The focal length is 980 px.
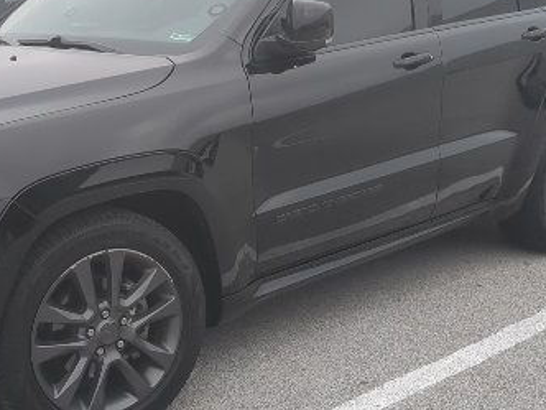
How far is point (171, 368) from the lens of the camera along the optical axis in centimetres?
346

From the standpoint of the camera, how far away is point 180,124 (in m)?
3.37

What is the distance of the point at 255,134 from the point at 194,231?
1.39ft

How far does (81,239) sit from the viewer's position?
310cm

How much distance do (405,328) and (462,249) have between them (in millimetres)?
1309

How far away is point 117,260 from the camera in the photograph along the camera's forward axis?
322 cm

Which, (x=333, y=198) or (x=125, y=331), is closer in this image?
(x=125, y=331)

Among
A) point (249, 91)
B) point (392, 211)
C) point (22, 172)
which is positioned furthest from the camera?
point (392, 211)

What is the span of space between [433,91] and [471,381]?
4.26ft

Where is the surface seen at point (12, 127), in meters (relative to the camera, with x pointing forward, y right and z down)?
(2.98, -0.80, -0.24)

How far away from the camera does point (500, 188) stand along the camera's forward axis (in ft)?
16.3

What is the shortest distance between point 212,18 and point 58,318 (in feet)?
4.43

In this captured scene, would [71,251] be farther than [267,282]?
No

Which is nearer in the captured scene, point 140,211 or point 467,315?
point 140,211

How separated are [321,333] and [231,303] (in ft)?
2.63

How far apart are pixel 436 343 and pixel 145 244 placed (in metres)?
1.57

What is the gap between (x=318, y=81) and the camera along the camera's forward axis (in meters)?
3.88

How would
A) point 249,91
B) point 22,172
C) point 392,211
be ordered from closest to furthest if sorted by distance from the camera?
point 22,172
point 249,91
point 392,211

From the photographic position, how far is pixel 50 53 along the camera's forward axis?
3.76m

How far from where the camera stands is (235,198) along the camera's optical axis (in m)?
3.56

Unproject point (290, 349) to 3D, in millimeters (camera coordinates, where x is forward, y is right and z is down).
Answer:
(4188, 73, 616)

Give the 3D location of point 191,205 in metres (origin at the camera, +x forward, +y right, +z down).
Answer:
(3.45, -0.29, 0.00)

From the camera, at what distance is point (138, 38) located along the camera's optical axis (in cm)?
384
